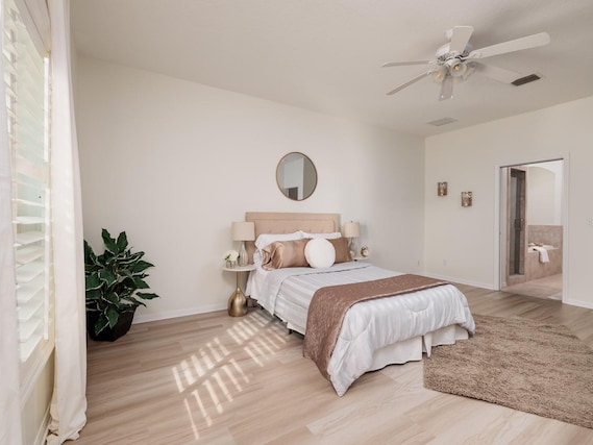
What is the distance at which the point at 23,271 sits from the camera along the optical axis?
4.38 ft

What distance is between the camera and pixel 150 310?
3.23m

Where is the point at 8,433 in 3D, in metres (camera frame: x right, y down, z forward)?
(-0.71, 0.52, 0.68)

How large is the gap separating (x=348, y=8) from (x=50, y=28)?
6.54 feet

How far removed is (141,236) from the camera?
10.4 ft

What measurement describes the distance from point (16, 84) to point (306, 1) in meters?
1.92

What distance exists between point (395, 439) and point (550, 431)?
0.93 meters

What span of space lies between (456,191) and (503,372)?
377 cm

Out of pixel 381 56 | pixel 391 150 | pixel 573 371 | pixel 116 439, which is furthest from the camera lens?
pixel 391 150

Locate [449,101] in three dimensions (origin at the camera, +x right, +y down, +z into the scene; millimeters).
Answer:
(2134, -1687, 3980)

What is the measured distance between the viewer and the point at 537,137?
169 inches

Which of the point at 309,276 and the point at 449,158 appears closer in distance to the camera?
the point at 309,276

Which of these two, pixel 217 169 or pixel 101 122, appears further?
pixel 217 169

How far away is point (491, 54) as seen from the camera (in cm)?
223

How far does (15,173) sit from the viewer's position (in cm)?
119

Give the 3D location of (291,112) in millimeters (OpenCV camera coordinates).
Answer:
(-83, -1643, 4211)

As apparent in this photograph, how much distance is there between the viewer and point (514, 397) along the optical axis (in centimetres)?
194

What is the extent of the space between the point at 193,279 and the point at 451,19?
3.65 metres

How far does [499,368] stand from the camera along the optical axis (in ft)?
7.55

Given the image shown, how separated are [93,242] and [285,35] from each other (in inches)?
111

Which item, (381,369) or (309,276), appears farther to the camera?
(309,276)

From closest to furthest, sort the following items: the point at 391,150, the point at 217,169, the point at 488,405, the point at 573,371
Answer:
1. the point at 488,405
2. the point at 573,371
3. the point at 217,169
4. the point at 391,150

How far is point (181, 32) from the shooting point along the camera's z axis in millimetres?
2523
